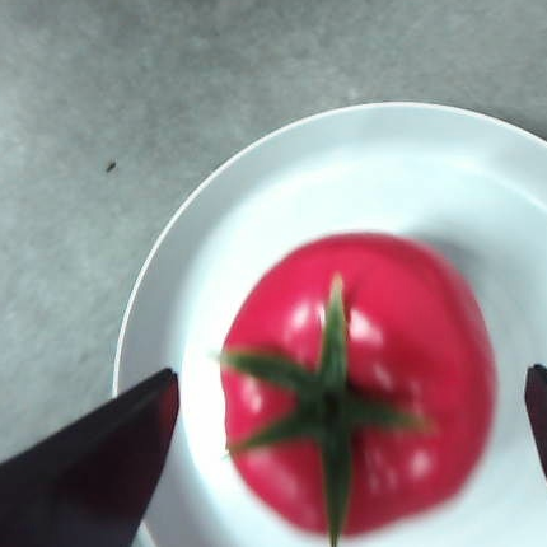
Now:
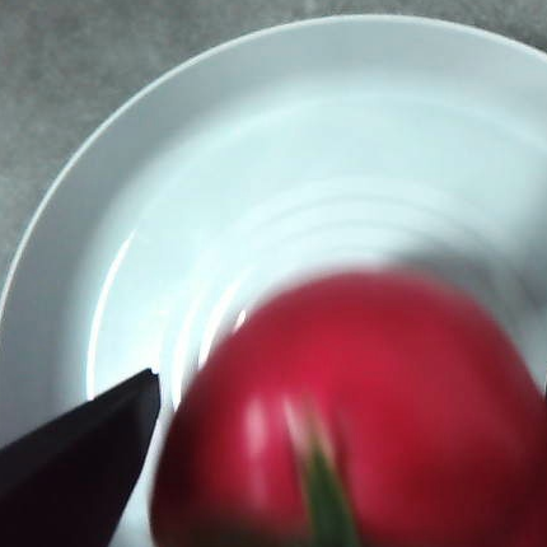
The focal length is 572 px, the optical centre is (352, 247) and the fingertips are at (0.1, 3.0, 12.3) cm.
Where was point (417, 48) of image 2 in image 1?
[429, 125]
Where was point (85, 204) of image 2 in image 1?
[190, 236]
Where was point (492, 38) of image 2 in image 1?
[483, 118]
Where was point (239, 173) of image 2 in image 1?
[297, 214]
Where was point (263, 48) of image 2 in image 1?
[319, 126]
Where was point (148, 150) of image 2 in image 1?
[235, 198]
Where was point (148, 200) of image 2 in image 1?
[232, 234]
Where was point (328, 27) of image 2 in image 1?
[365, 111]
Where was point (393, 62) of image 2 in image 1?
[412, 135]
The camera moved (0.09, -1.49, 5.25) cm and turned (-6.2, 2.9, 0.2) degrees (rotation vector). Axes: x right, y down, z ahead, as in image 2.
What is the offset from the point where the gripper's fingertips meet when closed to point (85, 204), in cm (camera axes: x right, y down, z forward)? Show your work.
Same point in image 1: (190, 236)
Lens distortion: small
Corrected for the turn = (190, 236) rotated by (6.2, -2.9, -0.2) degrees = (157, 174)
Disparity in x = 157 - 85 = 72 px
Pixels from centre = 157 - 352 = -195 px
Depth = (focal length * move right - pixels from centre * move ahead) / disparity = (572 * 0.09 - (-195) * 5.25) / 72 = (51.48 - (-1023.75)) / 72 = 1075.23 / 72 = 14.9 cm
Right of the camera = (x - centre x) * depth / focal length = (85 - 352) * 14.9 / 572 = -7.0 cm
Down from the camera = (y - centre y) * depth / focal length = (204 - 247) * 14.9 / 572 = -1.1 cm
From the fingertips = (right, down, depth) - fingertips = (-7.0, -1.1, 14.9) - (0.1, 3.0, 12.3) = (-7.1, -4.1, 2.6) cm
If I closed now, would that point be between the fingertips? no
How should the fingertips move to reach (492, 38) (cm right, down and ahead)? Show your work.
Same point in image 1: (483, 118)
Lens distortion: small
Corrected for the turn = (483, 118) rotated by (6.2, -2.9, -0.2) degrees = (456, 52)
Disparity in x = 456 - 492 = -36 px
Pixels from centre = 456 - 352 = 104 px
Depth = (focal length * move right - pixels from centre * move ahead) / disparity = (572 * 0.09 - 104 * 5.25) / (-36) = (51.48 - 546) / (-36) = -494.52 / (-36) = 13.7 cm
Right of the camera = (x - centre x) * depth / focal length = (492 - 352) * 13.7 / 572 = 3.4 cm
Down from the camera = (y - centre y) * depth / focal length = (38 - 247) * 13.7 / 572 = -5.0 cm
From the fingertips = (right, down, depth) - fingertips = (3.4, -5.0, 13.7) - (0.1, 3.0, 12.3) = (3.3, -8.0, 1.4) cm
If I closed now, would that point be between the fingertips? no
